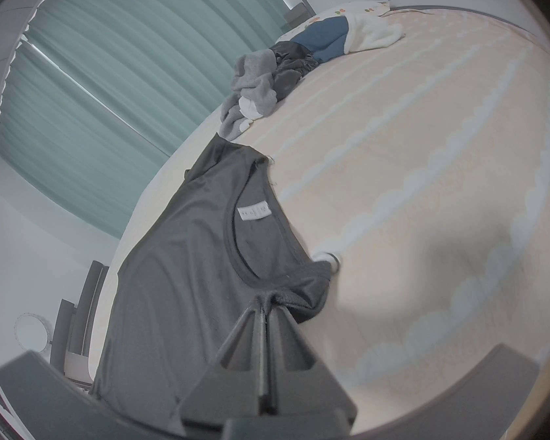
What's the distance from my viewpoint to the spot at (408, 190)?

It's 10.3 centimetres away.

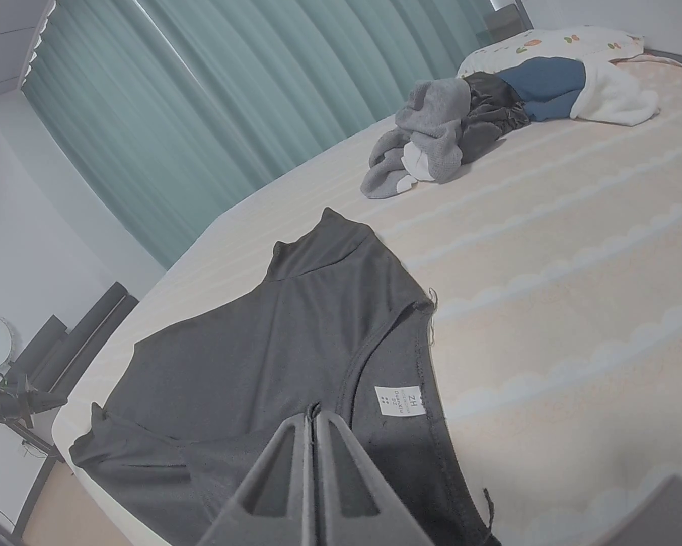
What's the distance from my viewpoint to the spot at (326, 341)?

It's 23.3 centimetres away.

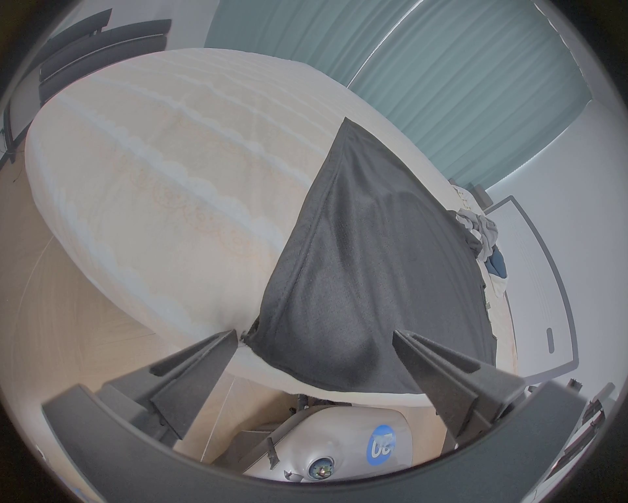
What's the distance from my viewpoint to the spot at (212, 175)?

It's 11.1 centimetres away.

